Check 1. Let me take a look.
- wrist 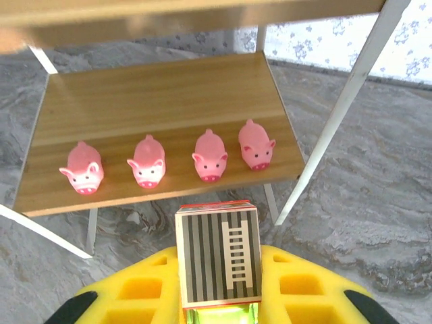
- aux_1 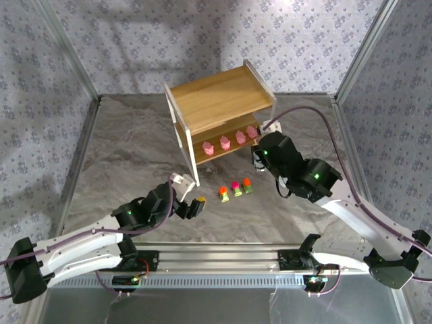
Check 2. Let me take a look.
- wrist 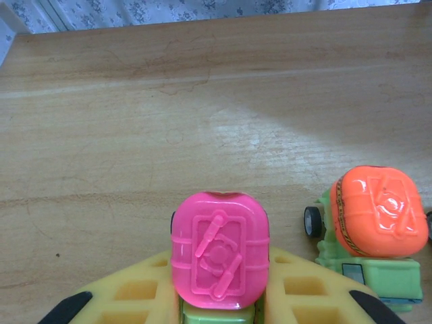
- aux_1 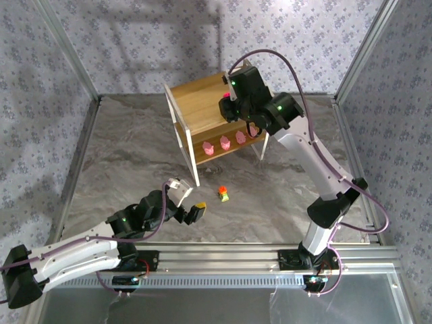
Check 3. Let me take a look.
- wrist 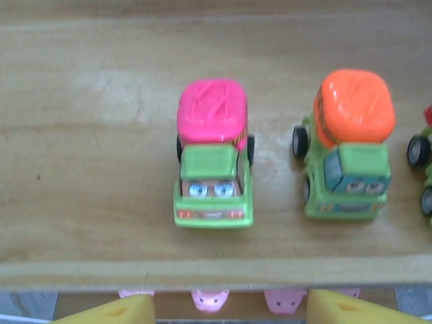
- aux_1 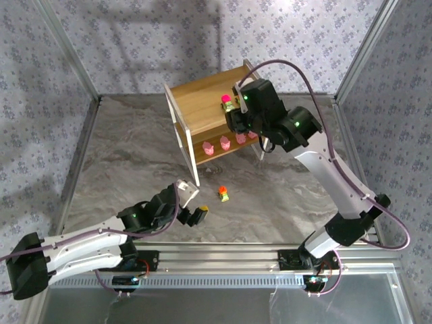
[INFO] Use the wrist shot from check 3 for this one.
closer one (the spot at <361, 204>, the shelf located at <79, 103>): The spot at <361, 204>.
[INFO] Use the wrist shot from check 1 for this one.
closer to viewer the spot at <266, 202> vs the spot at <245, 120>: The spot at <245, 120>.
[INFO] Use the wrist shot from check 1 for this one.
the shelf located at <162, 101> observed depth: 12.6 inches.
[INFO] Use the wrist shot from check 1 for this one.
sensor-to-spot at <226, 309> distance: 3.1 inches.
